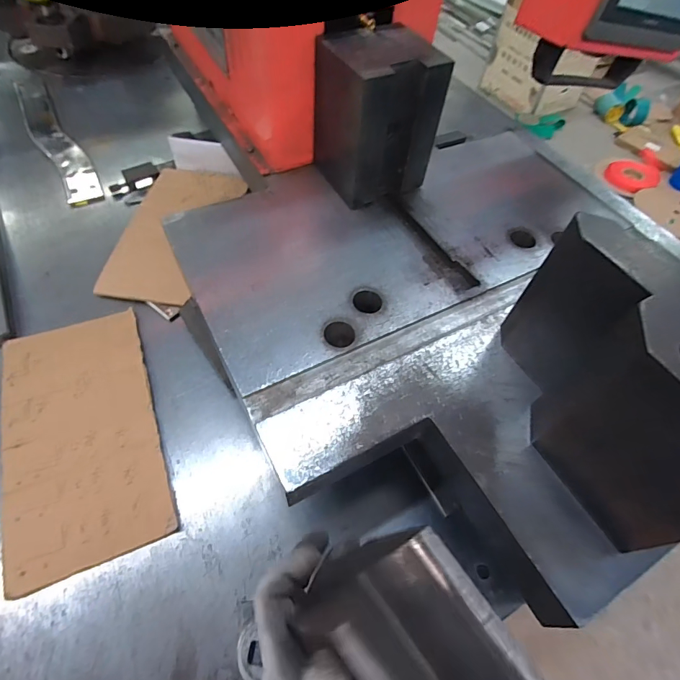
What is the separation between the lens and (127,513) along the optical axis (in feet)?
1.508

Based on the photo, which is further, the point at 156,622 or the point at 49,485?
the point at 49,485

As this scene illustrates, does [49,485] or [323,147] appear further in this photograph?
[323,147]

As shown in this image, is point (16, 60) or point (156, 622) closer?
point (156, 622)

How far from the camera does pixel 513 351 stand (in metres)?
0.438

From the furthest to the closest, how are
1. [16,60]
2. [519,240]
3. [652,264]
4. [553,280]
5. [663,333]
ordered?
[16,60] > [519,240] > [553,280] > [652,264] > [663,333]

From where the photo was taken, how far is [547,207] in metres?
0.601

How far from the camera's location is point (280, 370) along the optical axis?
41.1cm

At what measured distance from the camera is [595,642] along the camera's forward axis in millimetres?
1187

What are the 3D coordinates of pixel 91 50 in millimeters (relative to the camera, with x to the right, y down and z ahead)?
(-620, -720, 1030)

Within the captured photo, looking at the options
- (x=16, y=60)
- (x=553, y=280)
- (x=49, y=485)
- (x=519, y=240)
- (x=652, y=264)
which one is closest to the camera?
(x=652, y=264)

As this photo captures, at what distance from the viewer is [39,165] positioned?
799mm

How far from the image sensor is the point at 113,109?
95.1cm

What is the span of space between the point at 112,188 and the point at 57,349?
362 mm

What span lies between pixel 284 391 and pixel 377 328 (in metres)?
0.123

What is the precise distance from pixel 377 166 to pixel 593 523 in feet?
1.476

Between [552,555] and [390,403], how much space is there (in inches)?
7.04

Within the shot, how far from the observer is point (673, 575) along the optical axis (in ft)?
4.355

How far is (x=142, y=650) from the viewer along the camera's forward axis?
0.398 meters

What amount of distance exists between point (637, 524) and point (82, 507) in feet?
1.748

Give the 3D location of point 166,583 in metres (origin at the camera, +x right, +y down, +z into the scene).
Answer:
(-0.180, 0.254, 0.430)

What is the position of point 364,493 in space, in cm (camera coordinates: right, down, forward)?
(2.9, 18.1, 48.9)

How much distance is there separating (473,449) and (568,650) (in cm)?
120.6
